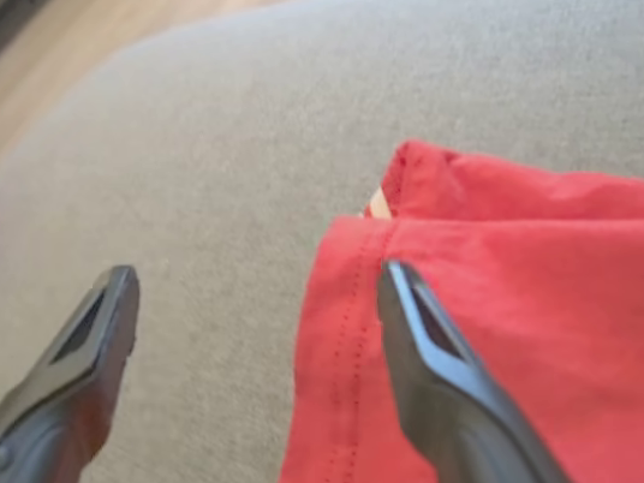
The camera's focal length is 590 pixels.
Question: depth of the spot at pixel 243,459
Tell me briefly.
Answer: The spot at pixel 243,459 sits about 194 millimetres away.

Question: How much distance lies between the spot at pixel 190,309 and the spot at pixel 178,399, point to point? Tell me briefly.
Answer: Looks like 39 millimetres.

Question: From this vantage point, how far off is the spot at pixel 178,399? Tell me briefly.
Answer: The camera is 219 millimetres from the spot at pixel 178,399.

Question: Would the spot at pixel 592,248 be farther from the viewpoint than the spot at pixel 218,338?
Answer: no

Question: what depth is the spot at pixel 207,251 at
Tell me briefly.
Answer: Roughly 261 millimetres.

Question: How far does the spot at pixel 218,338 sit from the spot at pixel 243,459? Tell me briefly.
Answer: Close to 49 millimetres.

